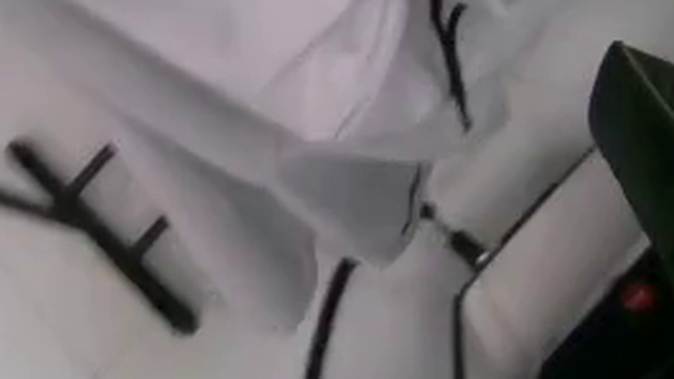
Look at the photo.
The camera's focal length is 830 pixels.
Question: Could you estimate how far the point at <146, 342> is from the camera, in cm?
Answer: The point at <146, 342> sits about 119.9cm away.

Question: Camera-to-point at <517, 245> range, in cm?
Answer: It's 90.1cm away.

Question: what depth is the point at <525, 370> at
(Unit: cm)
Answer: The depth is 87.8cm.

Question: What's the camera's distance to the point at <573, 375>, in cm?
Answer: It's 88.0cm away.

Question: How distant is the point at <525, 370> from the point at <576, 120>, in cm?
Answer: Looks like 42.4cm.

